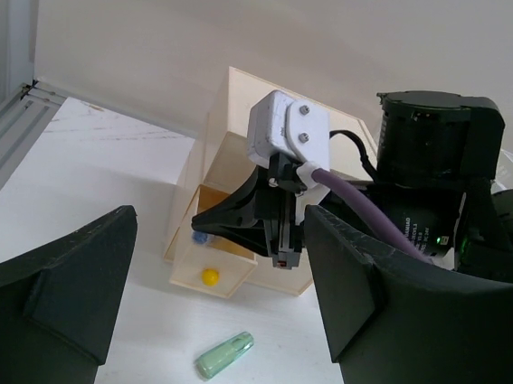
Input: How far are the gripper fingertips from the pale green tube at (x=225, y=353)? Answer in a sentence.
Output: The pale green tube at (x=225, y=353) sits 34.9 cm from the gripper's fingertips.
